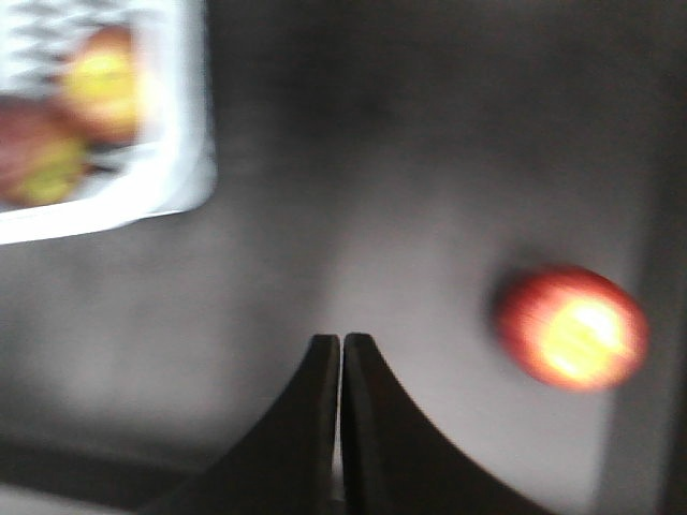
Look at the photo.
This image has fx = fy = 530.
> checking depth order, the spot at pixel (118,174) or the spot at pixel (542,317) nearer the camera?
A. the spot at pixel (118,174) B. the spot at pixel (542,317)
B.
> Tell me the distance between the camera and the spot at pixel (399,237).
A. 15.5 inches B. 22.4 inches C. 10.8 inches
A.
> What is the distance between the camera and the spot at pixel (421,90)?
A. 15.9 inches B. 30.4 inches
A.
> Between the spot at pixel (421,90) and the spot at pixel (118,174), how far is it?
A. 5.2 inches B. 9.2 inches
B.
> How far is the spot at pixel (542,317) located from the spot at pixel (627,57)?
A. 8.8 inches B. 30.9 inches C. 20.3 inches D. 13.3 inches
A.
> What depth does the camera see the spot at pixel (234,94) at?
A. 25.0 inches B. 16.0 inches C. 10.3 inches
B.
> What distance separates the spot at pixel (627,57) from the camera?
A. 10.4 inches B. 6.8 inches C. 4.4 inches D. 15.8 inches
D.
